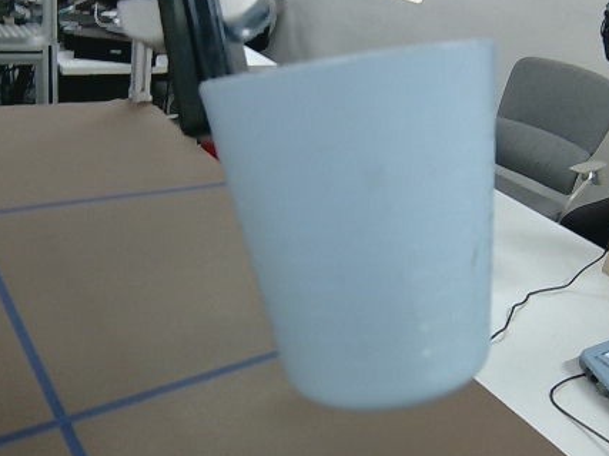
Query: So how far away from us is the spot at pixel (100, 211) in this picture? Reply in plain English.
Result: Maybe 93.1 centimetres.
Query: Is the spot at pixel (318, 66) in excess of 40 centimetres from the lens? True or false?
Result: False.
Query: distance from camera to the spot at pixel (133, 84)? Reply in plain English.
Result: About 132.7 centimetres from the camera.
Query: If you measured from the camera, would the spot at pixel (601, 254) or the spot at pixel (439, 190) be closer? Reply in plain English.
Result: The spot at pixel (439, 190) is closest.
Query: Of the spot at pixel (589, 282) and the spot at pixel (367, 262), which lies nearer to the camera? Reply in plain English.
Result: The spot at pixel (367, 262), it seems.
